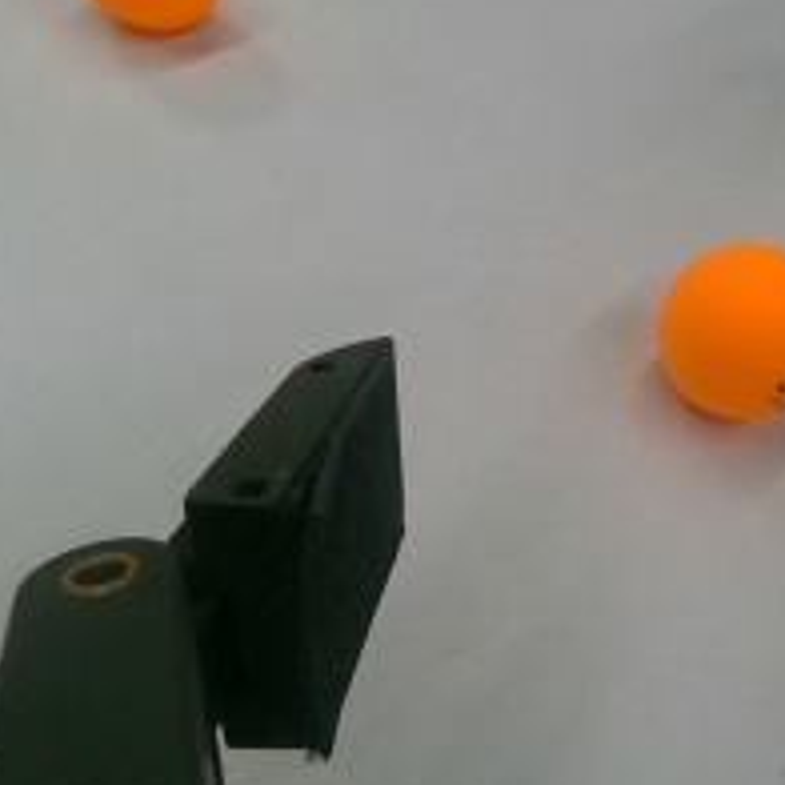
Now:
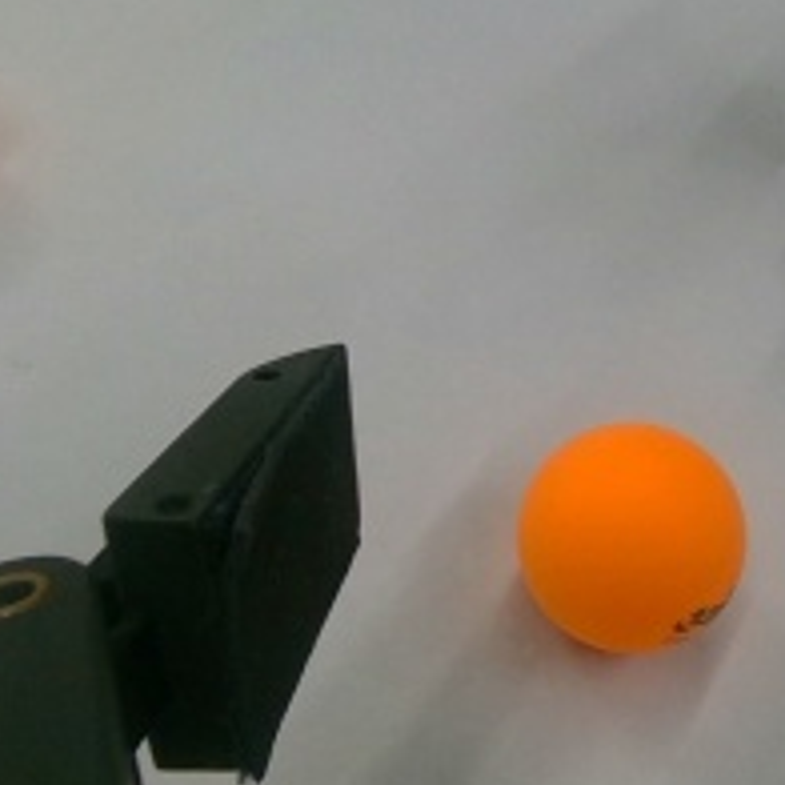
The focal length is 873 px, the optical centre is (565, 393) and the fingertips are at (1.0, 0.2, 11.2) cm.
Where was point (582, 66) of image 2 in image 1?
[716, 16]
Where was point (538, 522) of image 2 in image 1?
[678, 307]
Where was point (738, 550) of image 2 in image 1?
out of view
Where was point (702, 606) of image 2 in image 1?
out of view
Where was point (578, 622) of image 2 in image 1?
[698, 391]
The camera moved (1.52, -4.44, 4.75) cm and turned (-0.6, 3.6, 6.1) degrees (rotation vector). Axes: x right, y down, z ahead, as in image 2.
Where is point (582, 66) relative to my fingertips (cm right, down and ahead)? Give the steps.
Same point in image 1: (716, 16)
Lens distortion: small
Corrected for the turn = (716, 16) rotated by (0.6, -3.6, -6.1) degrees = (620, -3)
Disparity in y = -3 - 66 = -69 px
Pixels from centre = -3 - 393 = -396 px
Depth = (focal length * move down - pixels from centre * move ahead) / disparity = (873 * (-4.44) - (-396) * 4.75) / (-69) = (-3876.12 - (-1881)) / (-69) = -1995.12 / (-69) = 28.9 cm
Right of the camera = (x - centre x) * depth / focal length = (582 - 565) * 28.9 / 873 = 0.6 cm
Down from the camera = (y - centre y) * depth / focal length = (66 - 393) * 28.9 / 873 = -10.8 cm
From the fingertips = (right, down, depth) - fingertips = (0.6, -10.8, 28.9) - (1.0, 0.2, 11.2) = (-0.4, -11.0, 17.7) cm
Is that point where the fingertips would close? no
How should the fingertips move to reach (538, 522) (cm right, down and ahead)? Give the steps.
Same point in image 1: (678, 307)
Lens distortion: small
Corrected for the turn = (678, 307) rotated by (0.6, -3.6, -6.1) degrees = (613, 290)
Disparity in y = 290 - 522 = -232 px
Pixels from centre = 290 - 393 = -103 px
Depth = (focal length * move down - pixels from centre * move ahead) / disparity = (873 * (-4.44) - (-103) * 4.75) / (-232) = (-3876.12 - (-489.25)) / (-232) = -3386.87 / (-232) = 14.6 cm
Right of the camera = (x - centre x) * depth / focal length = (538 - 565) * 14.6 / 873 = -0.5 cm
Down from the camera = (y - centre y) * depth / focal length = (522 - 393) * 14.6 / 873 = 2.2 cm
From the fingertips = (right, down, depth) - fingertips = (-0.5, 2.2, 14.6) - (1.0, 0.2, 11.2) = (-1.5, 2.0, 3.4) cm
Is that point where the fingertips would close? no
